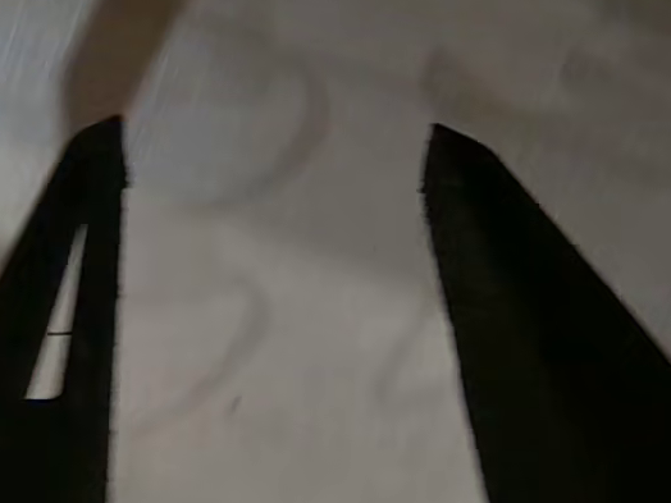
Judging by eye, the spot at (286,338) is 328 millimeters from the camera.
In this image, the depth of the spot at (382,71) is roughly 300 millimeters.
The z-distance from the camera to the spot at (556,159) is 310 millimeters.
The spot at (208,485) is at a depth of 344 millimeters.
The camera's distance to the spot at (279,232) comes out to 316 millimeters.
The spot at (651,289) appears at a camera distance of 324 millimeters.
